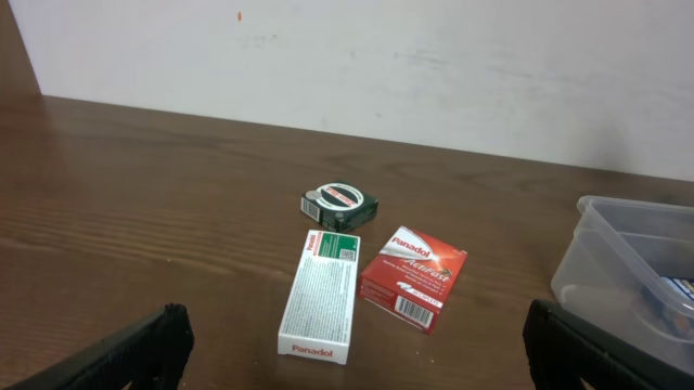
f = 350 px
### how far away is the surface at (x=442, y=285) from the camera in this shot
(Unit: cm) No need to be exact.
29 cm

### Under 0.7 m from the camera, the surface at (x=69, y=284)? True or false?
true

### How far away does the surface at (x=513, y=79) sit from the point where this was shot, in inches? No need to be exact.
21 in

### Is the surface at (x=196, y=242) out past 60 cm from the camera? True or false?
false

